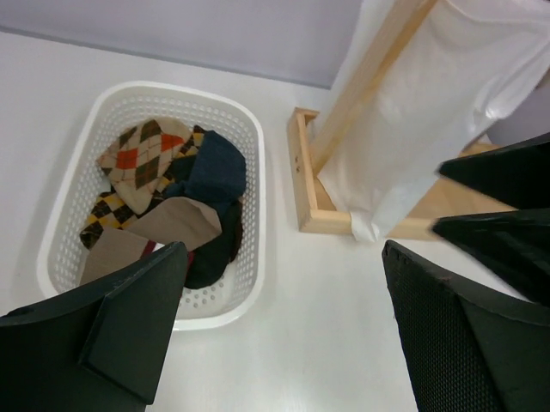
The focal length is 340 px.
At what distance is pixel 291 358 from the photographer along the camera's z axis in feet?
1.450

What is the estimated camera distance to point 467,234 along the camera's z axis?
20.2 centimetres

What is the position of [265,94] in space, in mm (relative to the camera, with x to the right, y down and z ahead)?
(-28, -233, 700)

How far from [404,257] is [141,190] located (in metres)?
0.424

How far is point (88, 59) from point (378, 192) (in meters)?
0.562

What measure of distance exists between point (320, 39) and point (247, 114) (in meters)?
0.301

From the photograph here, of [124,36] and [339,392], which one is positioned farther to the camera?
[124,36]

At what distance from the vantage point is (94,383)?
0.261 ft

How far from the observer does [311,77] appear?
30.54 inches

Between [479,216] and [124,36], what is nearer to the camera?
[479,216]

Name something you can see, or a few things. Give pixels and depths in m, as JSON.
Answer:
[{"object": "cloth bag", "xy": [430, 103], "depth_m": 0.368}]

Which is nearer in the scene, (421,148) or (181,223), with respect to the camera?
(421,148)

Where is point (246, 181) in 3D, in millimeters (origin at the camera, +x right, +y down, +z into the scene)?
(-51, -38, 515)

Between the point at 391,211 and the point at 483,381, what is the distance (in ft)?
1.434

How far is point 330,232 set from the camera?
1.822 ft

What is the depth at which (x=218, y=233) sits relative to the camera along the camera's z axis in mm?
466

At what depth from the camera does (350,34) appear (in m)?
0.698

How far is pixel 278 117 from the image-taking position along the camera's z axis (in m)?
0.674
